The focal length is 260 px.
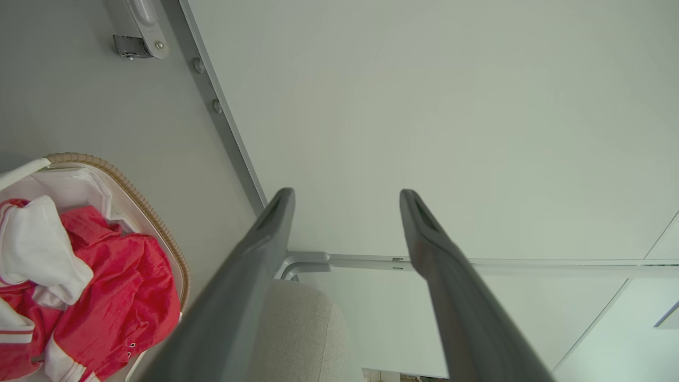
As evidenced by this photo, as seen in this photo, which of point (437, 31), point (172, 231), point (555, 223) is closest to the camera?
point (437, 31)

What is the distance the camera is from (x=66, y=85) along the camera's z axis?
0.383m

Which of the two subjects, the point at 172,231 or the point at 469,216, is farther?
the point at 469,216

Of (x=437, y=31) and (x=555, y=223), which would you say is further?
(x=555, y=223)

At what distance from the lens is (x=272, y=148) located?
2.328ft

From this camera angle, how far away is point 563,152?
563 millimetres

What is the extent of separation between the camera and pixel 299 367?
52.3 cm

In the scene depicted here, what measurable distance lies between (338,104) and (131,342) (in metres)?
0.564

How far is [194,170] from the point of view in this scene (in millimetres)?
649

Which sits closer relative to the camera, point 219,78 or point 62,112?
point 62,112

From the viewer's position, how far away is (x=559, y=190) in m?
0.622

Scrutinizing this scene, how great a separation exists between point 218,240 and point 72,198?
1.437ft

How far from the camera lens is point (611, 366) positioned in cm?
103.0

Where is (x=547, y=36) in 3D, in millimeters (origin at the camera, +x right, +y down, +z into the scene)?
(374, -263, 448)

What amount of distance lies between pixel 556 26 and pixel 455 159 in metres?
0.312

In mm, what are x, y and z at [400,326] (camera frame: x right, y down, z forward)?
(273, 656, 1157)

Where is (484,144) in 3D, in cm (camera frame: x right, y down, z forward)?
(33.5, -8.8, 59.6)

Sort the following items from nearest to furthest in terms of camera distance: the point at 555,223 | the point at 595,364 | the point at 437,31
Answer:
the point at 437,31 → the point at 555,223 → the point at 595,364

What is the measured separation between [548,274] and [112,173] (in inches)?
43.25

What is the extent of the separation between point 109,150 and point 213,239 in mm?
345

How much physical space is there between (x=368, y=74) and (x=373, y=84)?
2.5cm

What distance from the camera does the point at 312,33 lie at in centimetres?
52.5

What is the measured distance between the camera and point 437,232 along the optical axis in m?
0.082
